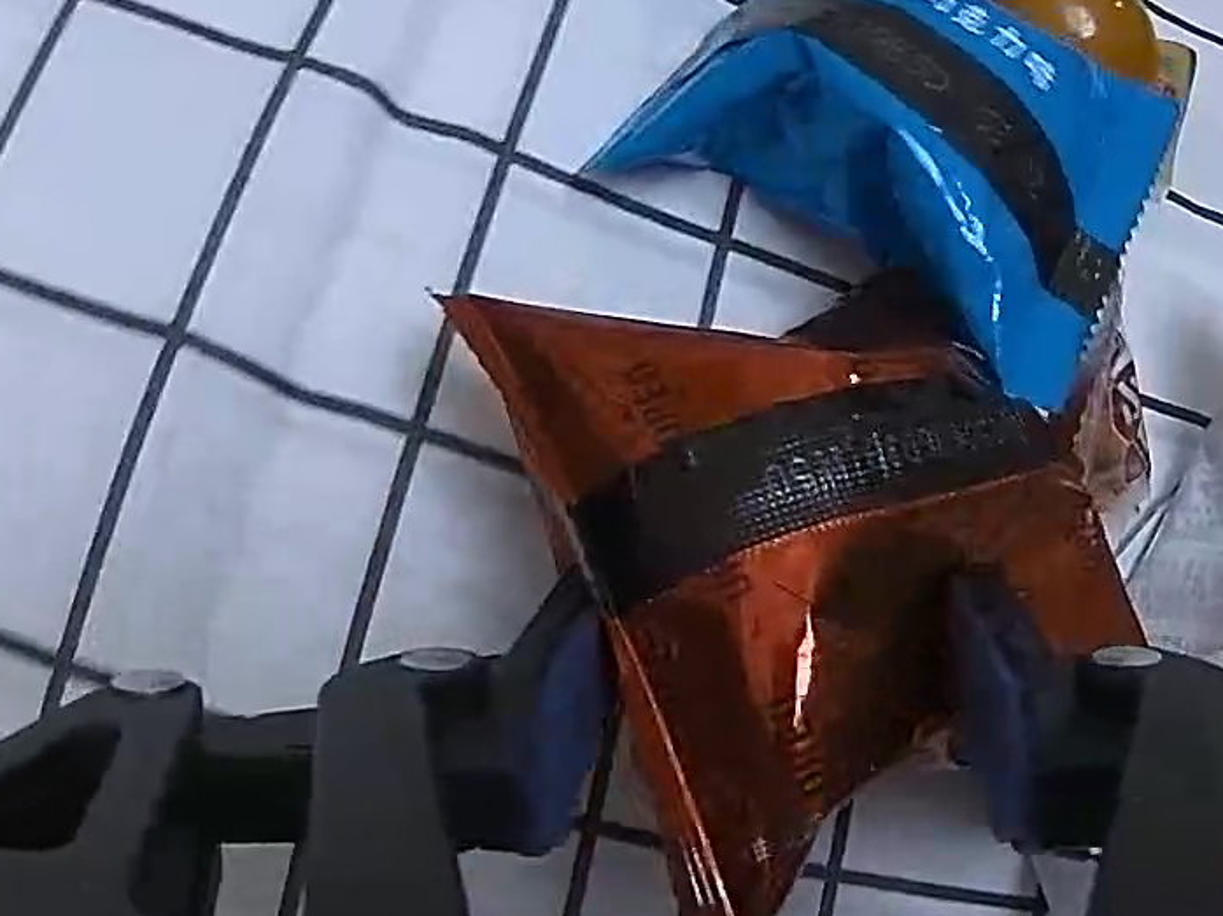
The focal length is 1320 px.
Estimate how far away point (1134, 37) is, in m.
0.226
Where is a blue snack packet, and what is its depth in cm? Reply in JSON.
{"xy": [866, 93], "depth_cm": 17.6}
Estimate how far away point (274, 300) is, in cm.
17.4
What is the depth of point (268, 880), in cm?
14.6
